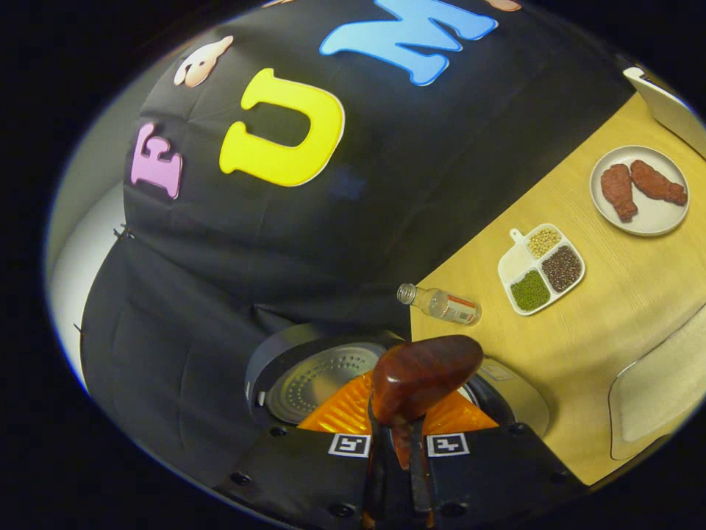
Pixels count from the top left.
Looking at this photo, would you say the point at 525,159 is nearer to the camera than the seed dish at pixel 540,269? no
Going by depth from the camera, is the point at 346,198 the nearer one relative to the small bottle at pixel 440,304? no
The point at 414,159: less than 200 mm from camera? no
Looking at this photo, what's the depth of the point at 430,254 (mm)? 652 mm
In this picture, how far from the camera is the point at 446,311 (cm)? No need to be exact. 42 cm
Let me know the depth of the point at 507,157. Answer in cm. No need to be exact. 42 cm
